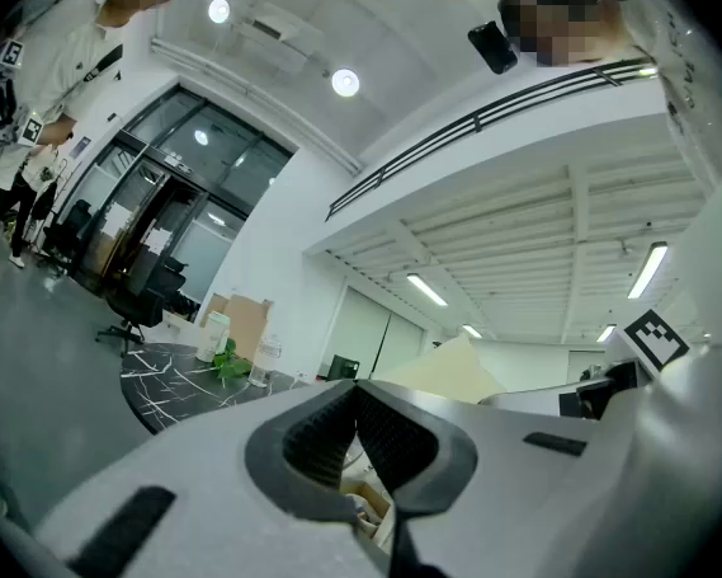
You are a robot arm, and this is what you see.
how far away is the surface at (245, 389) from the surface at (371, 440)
roughly 62 cm

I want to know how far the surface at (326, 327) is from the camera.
roughly 375 cm

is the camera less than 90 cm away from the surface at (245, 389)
yes

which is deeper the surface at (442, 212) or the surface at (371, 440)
the surface at (442, 212)

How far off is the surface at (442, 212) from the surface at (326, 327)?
roughly 287 cm

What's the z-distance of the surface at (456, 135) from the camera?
roughly 185 cm

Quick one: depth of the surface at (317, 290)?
roughly 369 cm

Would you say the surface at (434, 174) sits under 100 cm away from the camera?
no

